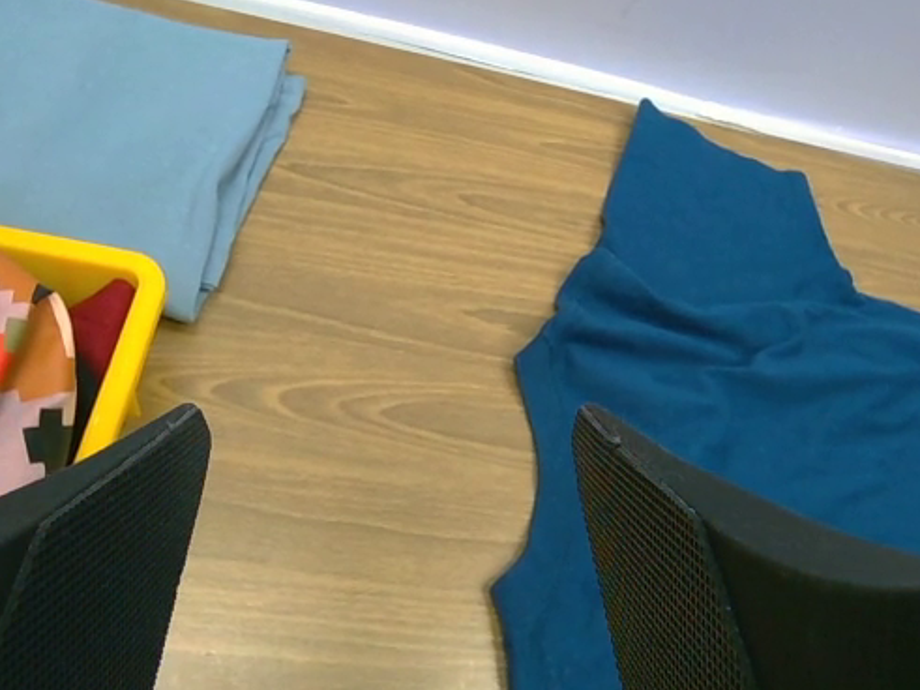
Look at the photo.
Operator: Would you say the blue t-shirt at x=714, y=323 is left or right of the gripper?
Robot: right
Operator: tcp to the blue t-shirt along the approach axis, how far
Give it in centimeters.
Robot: 23.6
